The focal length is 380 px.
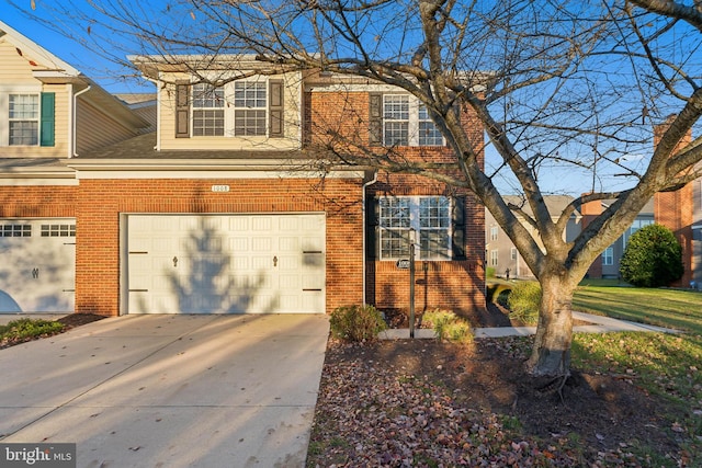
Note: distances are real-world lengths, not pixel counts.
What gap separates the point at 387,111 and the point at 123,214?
698 cm

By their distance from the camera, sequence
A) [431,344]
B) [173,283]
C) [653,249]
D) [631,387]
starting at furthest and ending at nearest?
[653,249] → [173,283] → [431,344] → [631,387]

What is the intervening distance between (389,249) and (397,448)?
6.89 metres

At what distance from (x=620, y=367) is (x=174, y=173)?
9.16 meters

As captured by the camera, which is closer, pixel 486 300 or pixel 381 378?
pixel 381 378

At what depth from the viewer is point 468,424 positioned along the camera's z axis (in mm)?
3748

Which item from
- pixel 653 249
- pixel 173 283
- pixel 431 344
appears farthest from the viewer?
pixel 653 249

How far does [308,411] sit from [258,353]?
2243 millimetres

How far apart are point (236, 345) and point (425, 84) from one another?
505cm

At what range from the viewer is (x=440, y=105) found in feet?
14.6

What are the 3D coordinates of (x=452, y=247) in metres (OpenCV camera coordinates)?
(2.63, 0.34, 9.98)

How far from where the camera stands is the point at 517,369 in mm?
4852

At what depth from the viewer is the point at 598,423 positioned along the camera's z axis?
3740 mm

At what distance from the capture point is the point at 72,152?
10023 millimetres

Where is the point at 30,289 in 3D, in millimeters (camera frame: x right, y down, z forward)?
(-7794, 1359, 9344)

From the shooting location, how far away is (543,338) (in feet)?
14.9

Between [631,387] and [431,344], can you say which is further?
[431,344]

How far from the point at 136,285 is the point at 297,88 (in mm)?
6055

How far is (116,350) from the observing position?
633 centimetres

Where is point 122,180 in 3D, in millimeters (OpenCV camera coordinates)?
(-5253, -1235, 8836)

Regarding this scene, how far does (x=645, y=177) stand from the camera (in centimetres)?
384

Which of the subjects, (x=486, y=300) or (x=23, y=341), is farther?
(x=486, y=300)

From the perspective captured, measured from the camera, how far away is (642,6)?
3.24 meters
